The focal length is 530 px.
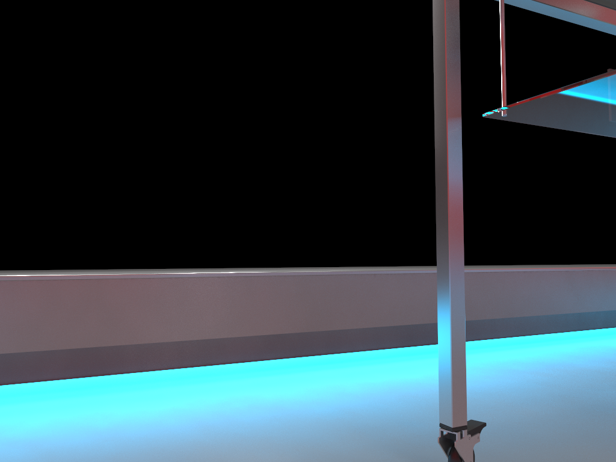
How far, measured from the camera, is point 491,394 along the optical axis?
112 cm

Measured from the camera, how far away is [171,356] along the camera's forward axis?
54.8 inches

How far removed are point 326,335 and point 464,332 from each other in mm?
957

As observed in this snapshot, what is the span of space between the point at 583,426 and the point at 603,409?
135 mm

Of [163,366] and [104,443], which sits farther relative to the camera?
[163,366]

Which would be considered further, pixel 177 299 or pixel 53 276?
pixel 177 299

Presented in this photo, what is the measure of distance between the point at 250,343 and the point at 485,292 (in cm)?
72

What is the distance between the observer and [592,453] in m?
0.78

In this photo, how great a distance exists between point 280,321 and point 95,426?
0.52 meters

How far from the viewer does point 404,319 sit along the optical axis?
148 cm

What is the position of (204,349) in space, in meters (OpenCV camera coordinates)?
(-0.28, 0.32, 1.43)

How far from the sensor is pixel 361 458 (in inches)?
29.9

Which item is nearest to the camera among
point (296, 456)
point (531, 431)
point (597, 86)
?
point (597, 86)

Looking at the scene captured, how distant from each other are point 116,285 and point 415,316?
2.65 feet

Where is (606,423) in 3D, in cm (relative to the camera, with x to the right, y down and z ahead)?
(51, 33, 92)

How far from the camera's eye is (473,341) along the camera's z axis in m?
1.82

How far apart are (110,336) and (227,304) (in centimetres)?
27

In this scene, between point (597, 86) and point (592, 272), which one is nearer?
point (597, 86)

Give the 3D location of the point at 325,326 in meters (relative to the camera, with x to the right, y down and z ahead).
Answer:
(0.05, 0.25, 1.37)

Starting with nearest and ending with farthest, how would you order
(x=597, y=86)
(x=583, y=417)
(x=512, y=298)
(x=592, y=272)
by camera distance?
1. (x=597, y=86)
2. (x=583, y=417)
3. (x=512, y=298)
4. (x=592, y=272)

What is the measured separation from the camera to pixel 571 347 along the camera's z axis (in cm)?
170

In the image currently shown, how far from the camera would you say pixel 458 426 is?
66cm

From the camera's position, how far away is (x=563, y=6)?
788mm
